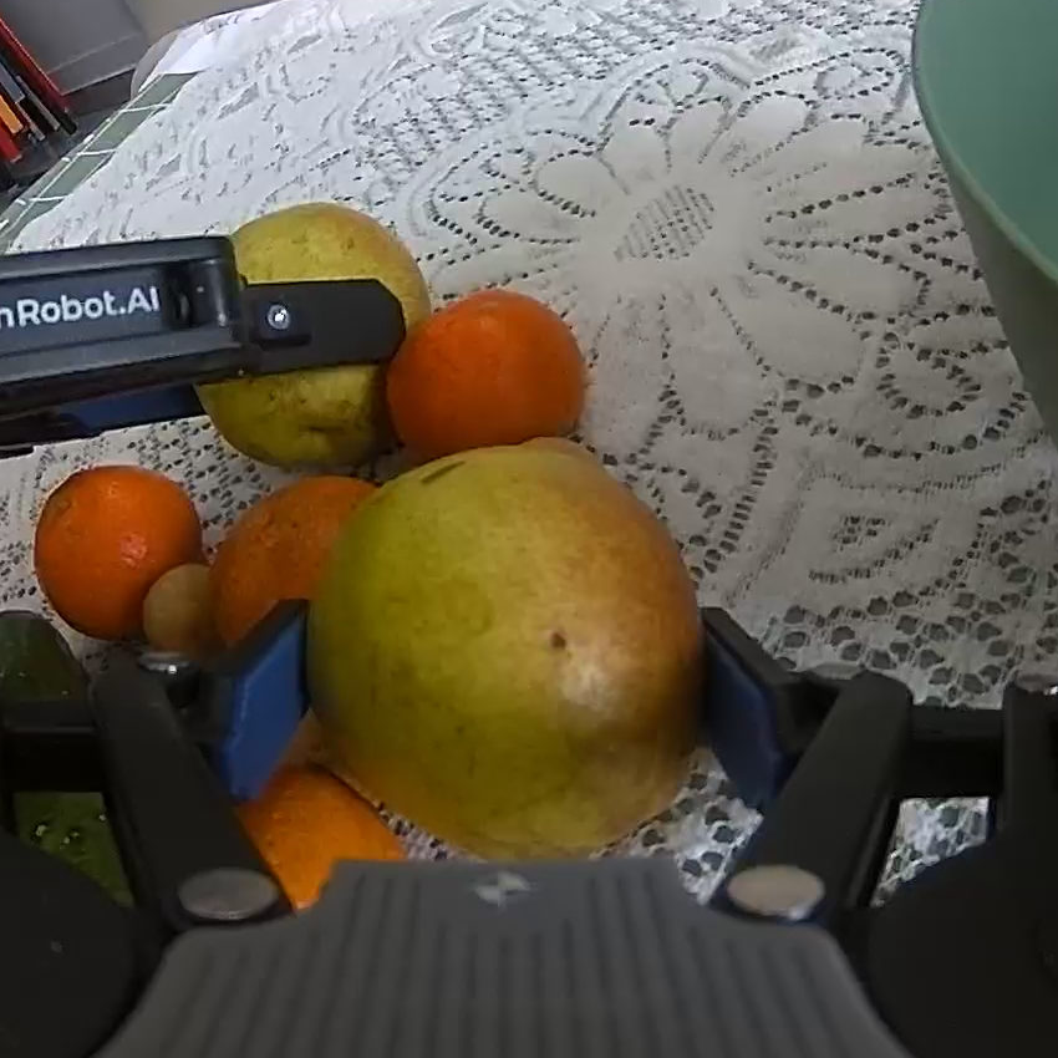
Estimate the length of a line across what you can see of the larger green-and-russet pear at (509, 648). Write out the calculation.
True size ≈ 5.3 cm
Opposite edges: (309, 648), (702, 648)
Apparent size = 702 − 309 = 393 px
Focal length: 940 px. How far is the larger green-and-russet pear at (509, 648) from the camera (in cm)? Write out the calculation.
Distance = focal length × true size ÷ apparent size = 940 × 5.3 ÷ 393 = 12.7 cm
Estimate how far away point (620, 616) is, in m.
0.120
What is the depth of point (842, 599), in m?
0.162
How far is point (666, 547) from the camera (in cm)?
12.7
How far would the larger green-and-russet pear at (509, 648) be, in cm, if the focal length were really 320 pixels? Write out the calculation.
Distance = focal length × true size ÷ apparent size = 320 × 5.3 ÷ 393 = 4.3 cm
